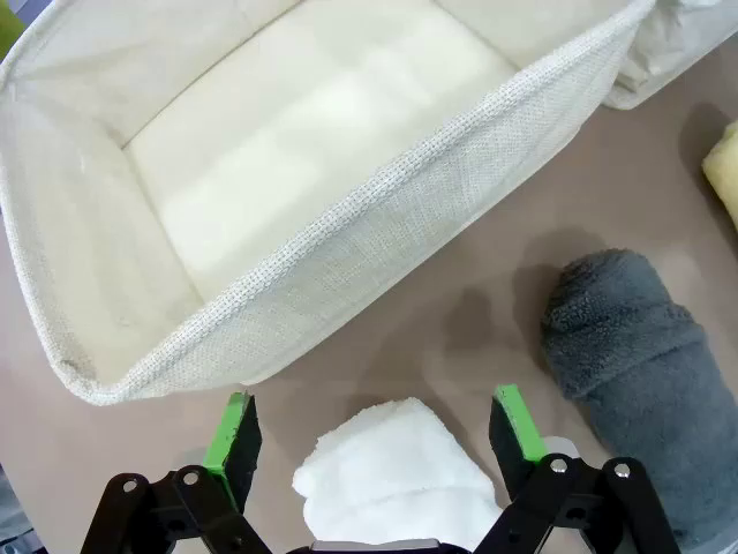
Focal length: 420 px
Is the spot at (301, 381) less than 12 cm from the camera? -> No
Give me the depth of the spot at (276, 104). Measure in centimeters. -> 26.3
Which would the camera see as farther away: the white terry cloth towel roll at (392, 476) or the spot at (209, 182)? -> spot at (209, 182)
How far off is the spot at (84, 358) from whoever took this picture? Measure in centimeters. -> 13.0
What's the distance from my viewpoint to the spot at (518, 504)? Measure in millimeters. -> 80
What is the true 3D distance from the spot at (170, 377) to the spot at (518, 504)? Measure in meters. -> 0.115
